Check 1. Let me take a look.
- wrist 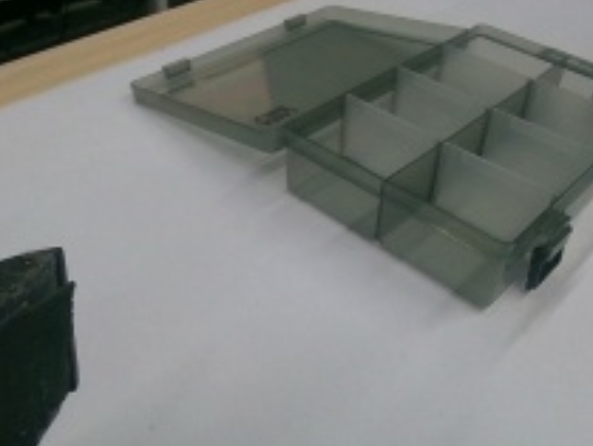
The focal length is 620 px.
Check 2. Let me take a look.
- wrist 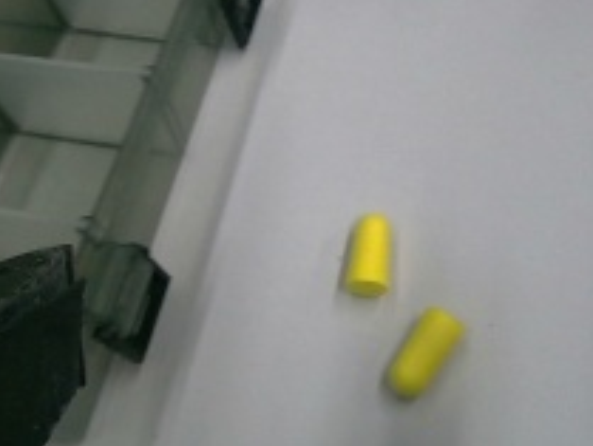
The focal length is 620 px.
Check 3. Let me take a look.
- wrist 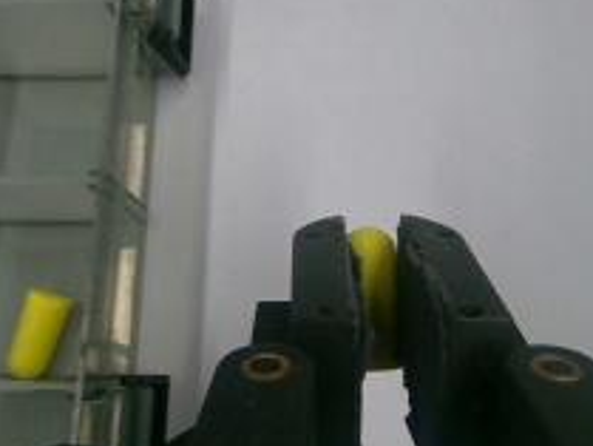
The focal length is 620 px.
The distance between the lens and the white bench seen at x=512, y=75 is 0.19 meters.
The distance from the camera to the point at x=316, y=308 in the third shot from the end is 0.28 meters.
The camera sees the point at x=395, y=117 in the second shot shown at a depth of 0.21 meters.
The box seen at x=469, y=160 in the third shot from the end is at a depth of 0.30 meters.
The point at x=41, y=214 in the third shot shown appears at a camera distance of 0.18 meters.
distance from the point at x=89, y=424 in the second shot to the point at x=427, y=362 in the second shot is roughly 0.10 meters
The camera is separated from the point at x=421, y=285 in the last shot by 0.08 meters.
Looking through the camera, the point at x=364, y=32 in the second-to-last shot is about 0.23 meters away.
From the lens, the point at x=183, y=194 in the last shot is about 0.19 meters away.
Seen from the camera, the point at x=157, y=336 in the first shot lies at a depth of 0.27 meters.
